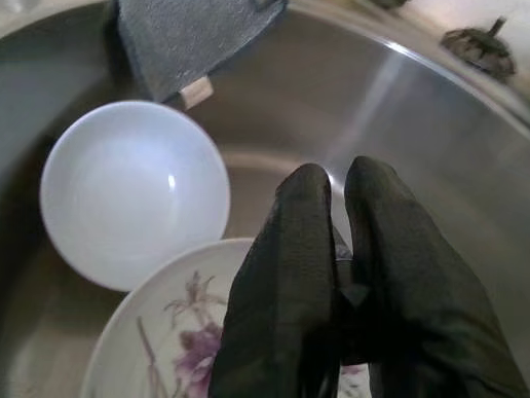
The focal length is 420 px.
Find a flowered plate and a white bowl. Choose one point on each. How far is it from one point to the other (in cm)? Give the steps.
Flowered plate: pixel (166, 347), depth: about 25.1 cm
White bowl: pixel (136, 193), depth: about 30.5 cm
Offset across the image: about 9.5 cm
Depth offset = 30.5 - 25.1 = 5.4 cm
Straight-line distance = sqrt(offset across the image^2 + depth offset^2) = sqrt(9.5^2 + 5.4^2) = 10.9 cm
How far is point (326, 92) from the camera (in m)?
0.380
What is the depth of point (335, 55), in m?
0.367
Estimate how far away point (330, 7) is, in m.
0.370
